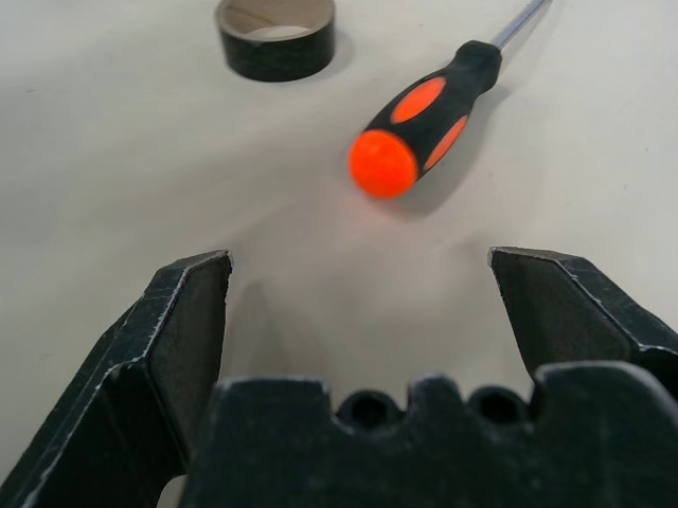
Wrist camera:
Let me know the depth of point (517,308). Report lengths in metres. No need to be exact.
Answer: About 0.09 metres.
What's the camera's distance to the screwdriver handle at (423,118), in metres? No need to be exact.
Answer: About 0.13 metres.
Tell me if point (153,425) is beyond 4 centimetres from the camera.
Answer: Yes.
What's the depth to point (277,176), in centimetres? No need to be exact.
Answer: About 14 centimetres.
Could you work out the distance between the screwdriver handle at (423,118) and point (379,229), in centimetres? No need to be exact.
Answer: About 4 centimetres.
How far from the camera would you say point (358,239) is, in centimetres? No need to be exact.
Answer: About 13 centimetres.
